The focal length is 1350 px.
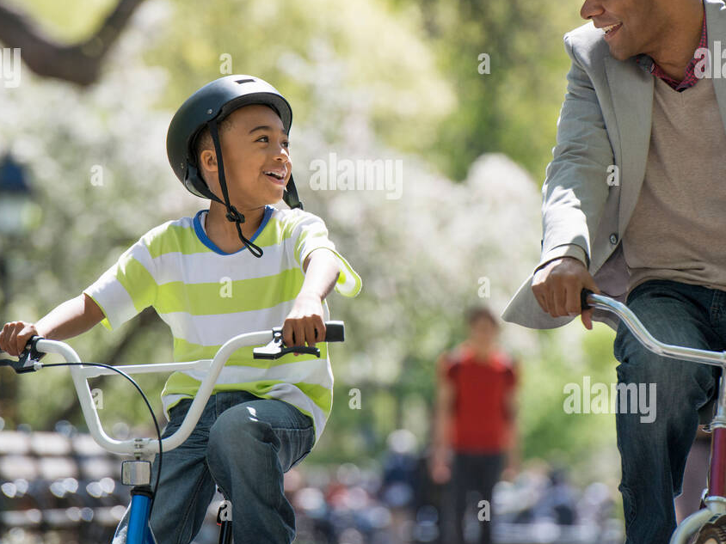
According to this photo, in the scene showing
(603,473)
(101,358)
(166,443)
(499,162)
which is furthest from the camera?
(603,473)

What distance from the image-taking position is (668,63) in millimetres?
3858

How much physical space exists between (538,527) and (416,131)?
7.86m

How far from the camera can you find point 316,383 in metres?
3.81

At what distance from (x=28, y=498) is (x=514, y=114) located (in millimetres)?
19809

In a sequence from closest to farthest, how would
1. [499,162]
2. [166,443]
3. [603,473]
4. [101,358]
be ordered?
[166,443], [101,358], [499,162], [603,473]

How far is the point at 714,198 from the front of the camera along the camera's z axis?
12.4 ft

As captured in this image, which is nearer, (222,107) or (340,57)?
(222,107)

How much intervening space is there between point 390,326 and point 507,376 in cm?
998

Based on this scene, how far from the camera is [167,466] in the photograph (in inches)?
148

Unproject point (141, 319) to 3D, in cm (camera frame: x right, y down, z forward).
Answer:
(-272, 58, 1663)

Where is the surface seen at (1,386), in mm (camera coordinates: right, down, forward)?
(-4415, 1395, 16550)

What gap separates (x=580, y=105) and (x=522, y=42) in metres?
11.7

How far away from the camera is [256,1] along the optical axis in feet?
77.2

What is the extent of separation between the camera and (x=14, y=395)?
16398 mm

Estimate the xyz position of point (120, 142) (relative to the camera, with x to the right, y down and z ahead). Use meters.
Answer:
(-3.72, -1.99, 20.67)

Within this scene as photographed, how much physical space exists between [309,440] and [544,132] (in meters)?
24.8

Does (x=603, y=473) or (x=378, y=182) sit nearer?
(x=378, y=182)

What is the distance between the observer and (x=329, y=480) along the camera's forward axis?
4230cm

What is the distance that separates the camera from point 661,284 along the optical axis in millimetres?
3775

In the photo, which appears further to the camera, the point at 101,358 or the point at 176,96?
the point at 176,96

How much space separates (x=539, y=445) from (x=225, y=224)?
4720cm

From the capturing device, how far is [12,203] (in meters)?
13.9
